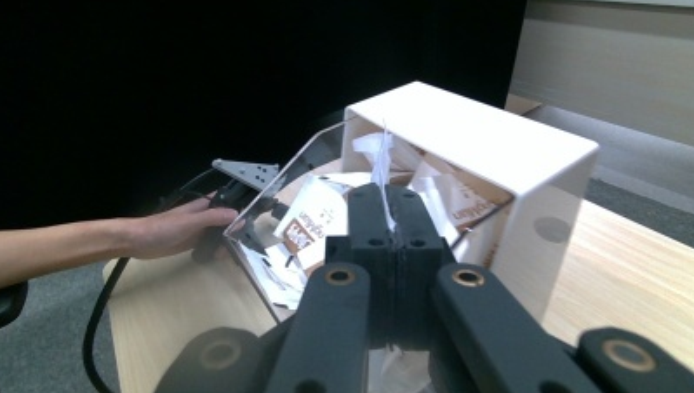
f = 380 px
Question: Locate the box and estimate the distance from the camera (cm).
Answer: (534,211), 18.0 cm

